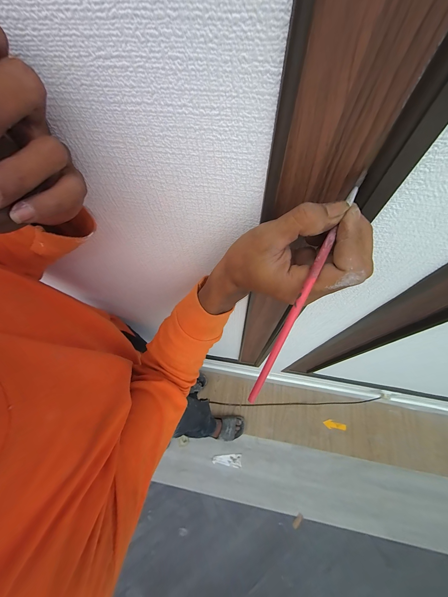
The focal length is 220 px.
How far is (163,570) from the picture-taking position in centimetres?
101.5

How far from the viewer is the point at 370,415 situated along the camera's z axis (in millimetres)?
1271

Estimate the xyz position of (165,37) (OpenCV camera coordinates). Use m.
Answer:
(-0.032, -0.142, 0.120)

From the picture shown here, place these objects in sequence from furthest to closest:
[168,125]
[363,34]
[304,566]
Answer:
1. [304,566]
2. [168,125]
3. [363,34]

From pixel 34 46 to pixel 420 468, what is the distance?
71.13 inches

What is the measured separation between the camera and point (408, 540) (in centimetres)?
102.1

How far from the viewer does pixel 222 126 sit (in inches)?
6.07

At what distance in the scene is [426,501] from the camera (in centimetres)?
108.5

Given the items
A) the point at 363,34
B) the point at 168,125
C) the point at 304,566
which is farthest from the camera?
the point at 304,566

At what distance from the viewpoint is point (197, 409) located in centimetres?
79.3

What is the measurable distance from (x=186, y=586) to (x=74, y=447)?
1.41 metres

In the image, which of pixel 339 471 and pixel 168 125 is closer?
pixel 168 125

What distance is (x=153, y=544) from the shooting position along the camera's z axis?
1.06 meters

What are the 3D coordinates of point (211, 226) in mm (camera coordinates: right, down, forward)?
(-14, -80, 246)

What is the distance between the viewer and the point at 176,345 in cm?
31.8

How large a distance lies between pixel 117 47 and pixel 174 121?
4.4 cm

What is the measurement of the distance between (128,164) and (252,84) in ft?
0.39

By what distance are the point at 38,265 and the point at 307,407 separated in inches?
54.64

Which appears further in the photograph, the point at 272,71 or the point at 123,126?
the point at 123,126

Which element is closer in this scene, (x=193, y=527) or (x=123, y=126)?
(x=123, y=126)

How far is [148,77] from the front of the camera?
0.14m

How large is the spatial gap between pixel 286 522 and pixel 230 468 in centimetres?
35.5

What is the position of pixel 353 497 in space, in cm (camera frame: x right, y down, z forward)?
(64.3, 98.9, 110.1)
